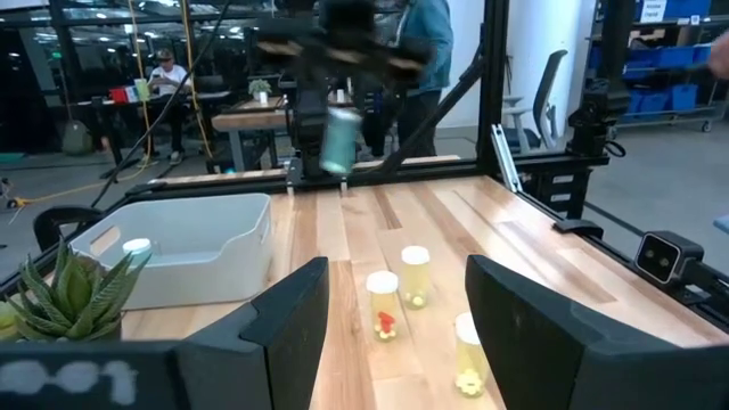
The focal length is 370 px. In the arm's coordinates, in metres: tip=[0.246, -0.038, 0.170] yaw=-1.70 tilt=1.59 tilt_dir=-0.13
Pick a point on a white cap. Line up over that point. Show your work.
White cap: pixel (383, 279)
Going straight down, the gripper lands: below the picture
Offset right in the picture ≈ -0.002 m
Offset up in the picture ≈ 0.200 m
Picture right, in the arm's axes = (cos(yaw), sin(yaw)) = (cos(-1.70), sin(-1.70)) = (-0.129, -0.992)
Picture up, in the arm's axes = (-sin(yaw), cos(yaw)) = (0.992, -0.129)
Move = offset right * picture right + offset up * picture up = -0.002 * (-0.129, -0.992) + 0.200 * (0.992, -0.129) = (0.199, -0.024) m
Target = tip + move = (0.246, -0.038) + (0.199, -0.024) = (0.445, -0.062) m
Distance to move = sqrt(0.199^2 + (-0.024)^2) = 0.200 m
Lined up before the move (within 0.02 m)? 0.200 >= 0.02, so no
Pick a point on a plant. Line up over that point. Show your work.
Plant: pixel (70, 309)
Going straight down, the gripper lands: below the picture
Offset right in the picture ≈ -0.242 m
Offset up in the picture ≈ 0.138 m
Picture right, in the arm's axes = (cos(yaw), sin(yaw)) = (cos(-1.70), sin(-1.70)) = (-0.129, -0.992)
Picture up, in the arm's axes = (-sin(yaw), cos(yaw)) = (0.992, -0.129)
Move = offset right * picture right + offset up * picture up = -0.242 * (-0.129, -0.992) + 0.138 * (0.992, -0.129) = (0.168, 0.222) m
Target = tip + move = (0.246, -0.038) + (0.168, 0.222) = (0.414, 0.184) m
Distance to move = sqrt(0.168^2 + 0.222^2) = 0.278 m
Lined up before the move (within 0.02 m)? 0.278 >= 0.02, so no
